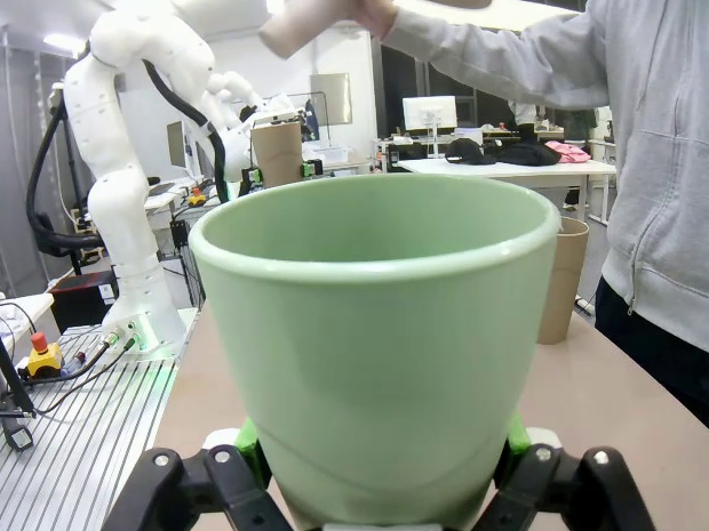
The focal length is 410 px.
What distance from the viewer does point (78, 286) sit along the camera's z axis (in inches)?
80.41

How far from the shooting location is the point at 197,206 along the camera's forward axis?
2.421m

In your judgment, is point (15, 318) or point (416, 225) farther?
point (15, 318)

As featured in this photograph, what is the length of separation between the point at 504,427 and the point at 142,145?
4192mm

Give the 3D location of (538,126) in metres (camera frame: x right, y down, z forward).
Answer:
(2.432, -1.863, 4.894)

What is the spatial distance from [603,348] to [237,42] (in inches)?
226.89

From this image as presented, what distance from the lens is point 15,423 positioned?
540 millimetres

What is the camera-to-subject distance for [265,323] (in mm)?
68

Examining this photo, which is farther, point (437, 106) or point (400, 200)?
point (437, 106)

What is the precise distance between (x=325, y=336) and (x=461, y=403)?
1.21 inches

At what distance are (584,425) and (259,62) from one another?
5.747 m

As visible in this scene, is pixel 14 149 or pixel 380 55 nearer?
pixel 14 149

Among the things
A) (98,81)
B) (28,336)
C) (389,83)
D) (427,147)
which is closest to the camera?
(98,81)

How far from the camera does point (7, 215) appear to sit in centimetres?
285.2

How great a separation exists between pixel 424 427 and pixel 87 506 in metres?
0.644

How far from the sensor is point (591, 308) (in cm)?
231.5

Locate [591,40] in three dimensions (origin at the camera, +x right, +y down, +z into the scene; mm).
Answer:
(370, -355, 501)

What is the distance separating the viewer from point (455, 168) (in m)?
2.005

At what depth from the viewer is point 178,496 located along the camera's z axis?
8.5 cm

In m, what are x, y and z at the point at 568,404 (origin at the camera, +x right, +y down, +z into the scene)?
(0.243, 0.157, 0.405)

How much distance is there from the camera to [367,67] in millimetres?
5288

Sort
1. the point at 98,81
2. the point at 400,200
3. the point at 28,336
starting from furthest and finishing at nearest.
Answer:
the point at 28,336
the point at 98,81
the point at 400,200

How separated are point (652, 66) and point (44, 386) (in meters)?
1.288
